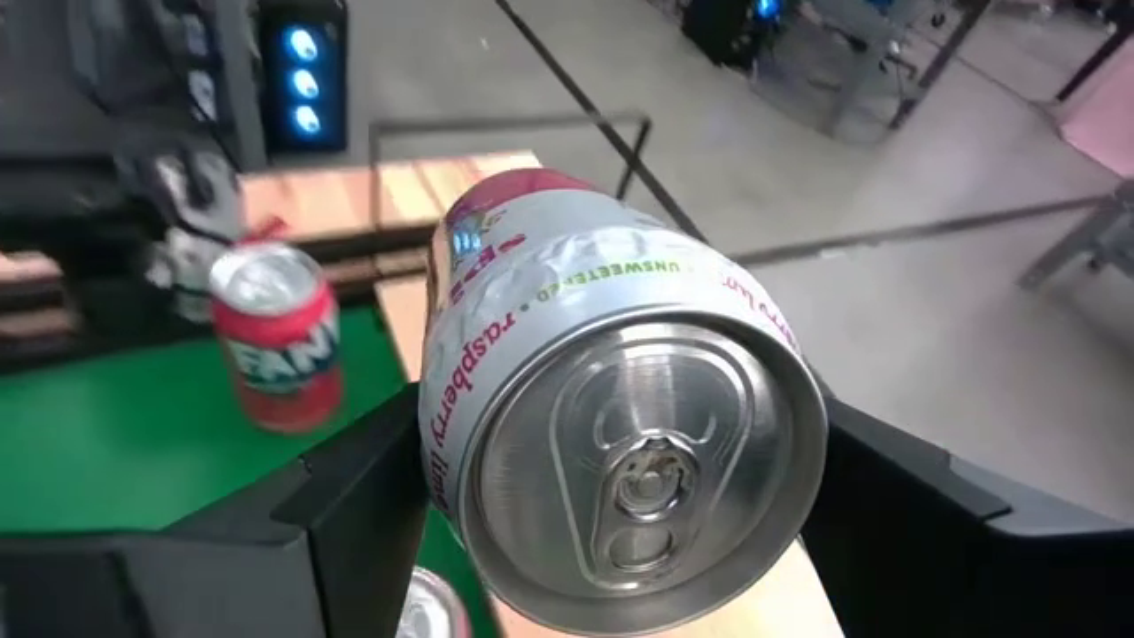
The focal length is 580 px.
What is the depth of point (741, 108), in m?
2.824
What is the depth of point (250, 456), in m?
0.370
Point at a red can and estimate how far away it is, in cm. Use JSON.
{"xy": [273, 300], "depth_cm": 31.1}
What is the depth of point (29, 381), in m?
0.369
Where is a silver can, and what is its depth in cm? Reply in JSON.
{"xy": [624, 419], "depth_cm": 7.7}
